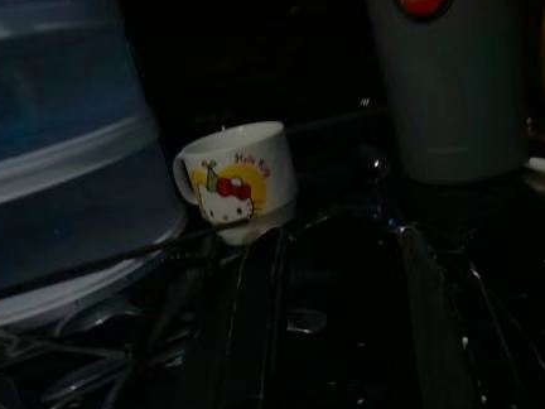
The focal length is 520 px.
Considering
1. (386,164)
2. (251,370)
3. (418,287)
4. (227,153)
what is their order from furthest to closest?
(386,164) → (227,153) → (418,287) → (251,370)

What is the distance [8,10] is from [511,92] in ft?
1.229

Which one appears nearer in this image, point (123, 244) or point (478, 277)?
point (478, 277)

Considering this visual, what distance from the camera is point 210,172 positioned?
1.323 feet

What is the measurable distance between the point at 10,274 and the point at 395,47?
0.350 metres

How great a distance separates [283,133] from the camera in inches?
16.59

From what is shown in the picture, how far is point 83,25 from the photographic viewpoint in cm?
39.4

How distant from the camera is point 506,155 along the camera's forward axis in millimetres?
418

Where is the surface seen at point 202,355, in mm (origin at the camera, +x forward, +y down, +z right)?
(72, 21, -9)

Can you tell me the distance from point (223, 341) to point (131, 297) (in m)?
0.318

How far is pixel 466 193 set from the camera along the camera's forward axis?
0.410 m

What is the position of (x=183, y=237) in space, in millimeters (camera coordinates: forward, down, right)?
(419, 26, -71)

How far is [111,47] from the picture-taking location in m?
0.454

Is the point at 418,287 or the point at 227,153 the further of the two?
the point at 227,153

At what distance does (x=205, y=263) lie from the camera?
0.391 metres

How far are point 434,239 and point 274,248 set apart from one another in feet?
0.096

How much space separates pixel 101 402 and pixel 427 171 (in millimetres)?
303

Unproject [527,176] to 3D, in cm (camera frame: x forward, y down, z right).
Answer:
(44.1, -2.5, 22.7)

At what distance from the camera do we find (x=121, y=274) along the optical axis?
40.2cm

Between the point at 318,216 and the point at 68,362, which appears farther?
the point at 318,216

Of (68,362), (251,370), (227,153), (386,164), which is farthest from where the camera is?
(386,164)

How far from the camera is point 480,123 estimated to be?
0.404 m

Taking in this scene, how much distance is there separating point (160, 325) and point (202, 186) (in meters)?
0.128
